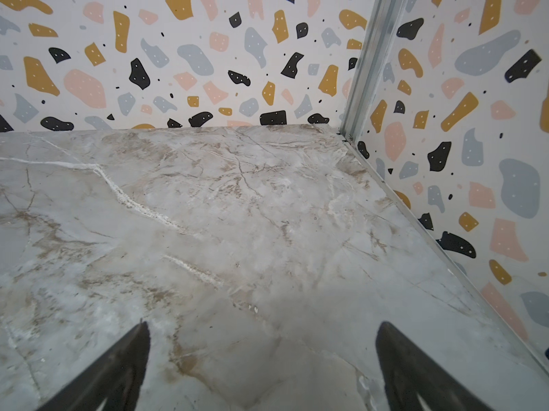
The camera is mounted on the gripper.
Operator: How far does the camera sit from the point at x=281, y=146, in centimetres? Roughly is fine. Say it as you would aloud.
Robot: forty-one centimetres
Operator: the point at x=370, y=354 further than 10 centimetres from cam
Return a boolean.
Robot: true
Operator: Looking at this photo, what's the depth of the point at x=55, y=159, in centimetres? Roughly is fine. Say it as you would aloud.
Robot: thirty-two centimetres
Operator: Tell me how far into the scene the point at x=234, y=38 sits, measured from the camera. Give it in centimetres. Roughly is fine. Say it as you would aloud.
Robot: thirty-eight centimetres
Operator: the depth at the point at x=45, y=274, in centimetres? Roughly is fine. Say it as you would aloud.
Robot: twenty centimetres
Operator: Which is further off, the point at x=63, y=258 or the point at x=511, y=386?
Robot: the point at x=63, y=258
